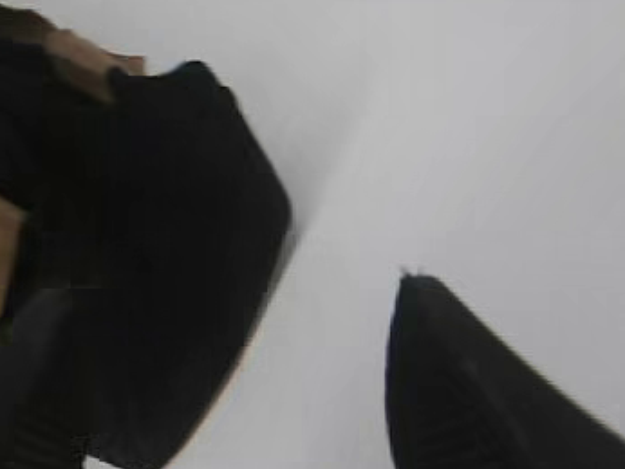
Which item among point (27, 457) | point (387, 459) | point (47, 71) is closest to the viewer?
point (27, 457)

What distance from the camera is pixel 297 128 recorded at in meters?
0.511

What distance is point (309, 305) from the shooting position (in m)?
0.475

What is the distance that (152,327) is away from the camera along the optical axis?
1.197ft

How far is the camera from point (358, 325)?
47.1 cm

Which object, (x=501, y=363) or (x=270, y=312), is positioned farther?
(x=270, y=312)

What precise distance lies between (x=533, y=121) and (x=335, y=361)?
0.177 m

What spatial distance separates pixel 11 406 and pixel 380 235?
0.407m

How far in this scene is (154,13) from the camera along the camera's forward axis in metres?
0.540

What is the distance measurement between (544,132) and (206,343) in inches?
8.90

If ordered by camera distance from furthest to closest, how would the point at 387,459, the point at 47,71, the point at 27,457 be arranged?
the point at 387,459, the point at 47,71, the point at 27,457

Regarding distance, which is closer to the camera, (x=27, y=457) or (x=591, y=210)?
(x=27, y=457)

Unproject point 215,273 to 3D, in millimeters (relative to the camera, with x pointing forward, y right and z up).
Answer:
(399, -44, -18)

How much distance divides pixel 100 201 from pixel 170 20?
0.253 m

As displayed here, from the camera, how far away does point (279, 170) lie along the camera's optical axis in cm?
50.2

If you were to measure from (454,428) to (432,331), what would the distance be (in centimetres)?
1.3

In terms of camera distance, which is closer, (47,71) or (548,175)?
(47,71)

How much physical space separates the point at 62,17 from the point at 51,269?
0.283 meters

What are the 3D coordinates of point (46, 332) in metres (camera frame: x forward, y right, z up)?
(0.100, -0.030, -0.011)

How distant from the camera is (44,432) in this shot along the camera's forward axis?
0.097 metres

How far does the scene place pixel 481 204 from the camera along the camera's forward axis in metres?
0.492

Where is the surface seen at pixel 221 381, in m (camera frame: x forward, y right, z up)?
(0.458, -0.047, -0.075)

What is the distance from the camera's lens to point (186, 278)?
0.376 metres
